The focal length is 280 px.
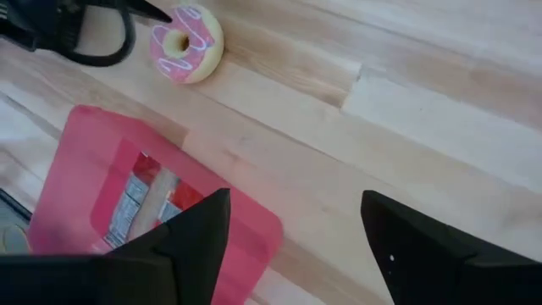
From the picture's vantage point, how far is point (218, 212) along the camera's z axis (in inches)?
3.45

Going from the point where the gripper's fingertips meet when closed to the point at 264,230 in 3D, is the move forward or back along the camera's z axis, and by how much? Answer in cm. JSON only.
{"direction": "forward", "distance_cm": 15.5}

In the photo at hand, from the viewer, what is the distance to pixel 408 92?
0.240 metres

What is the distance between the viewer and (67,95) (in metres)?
0.379

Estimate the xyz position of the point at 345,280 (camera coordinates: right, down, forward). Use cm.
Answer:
(7.3, 12.4, 26.7)

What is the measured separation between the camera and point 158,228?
0.072m

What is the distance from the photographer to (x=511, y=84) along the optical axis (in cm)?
21.6

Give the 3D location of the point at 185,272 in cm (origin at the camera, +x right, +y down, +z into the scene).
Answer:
(-2.0, 2.8, 6.5)

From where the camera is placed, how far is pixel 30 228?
12.26 inches

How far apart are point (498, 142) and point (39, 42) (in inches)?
19.14

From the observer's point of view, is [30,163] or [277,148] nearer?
[277,148]

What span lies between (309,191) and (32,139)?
422 mm

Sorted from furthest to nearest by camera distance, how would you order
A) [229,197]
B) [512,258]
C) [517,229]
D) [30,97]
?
[30,97]
[517,229]
[229,197]
[512,258]

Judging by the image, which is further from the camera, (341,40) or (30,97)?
(30,97)

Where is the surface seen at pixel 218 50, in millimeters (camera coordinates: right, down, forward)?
(-56, -108, 286)

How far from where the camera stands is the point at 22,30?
0.320 m

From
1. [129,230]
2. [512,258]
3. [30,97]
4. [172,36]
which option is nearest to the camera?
[512,258]

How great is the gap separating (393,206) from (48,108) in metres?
0.479

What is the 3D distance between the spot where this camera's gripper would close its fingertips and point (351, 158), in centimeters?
16.4

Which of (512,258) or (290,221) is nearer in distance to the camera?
(512,258)

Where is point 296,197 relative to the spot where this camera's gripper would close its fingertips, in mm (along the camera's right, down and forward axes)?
(15, 26, 169)

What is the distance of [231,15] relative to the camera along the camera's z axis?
0.956ft

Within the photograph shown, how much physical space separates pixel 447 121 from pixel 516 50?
7.1cm

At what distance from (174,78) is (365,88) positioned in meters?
0.195

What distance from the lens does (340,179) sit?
10.37 inches

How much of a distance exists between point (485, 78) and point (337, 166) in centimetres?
13.9

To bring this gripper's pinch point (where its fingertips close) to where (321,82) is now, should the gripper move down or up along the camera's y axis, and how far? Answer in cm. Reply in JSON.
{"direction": "up", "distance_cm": 8.7}
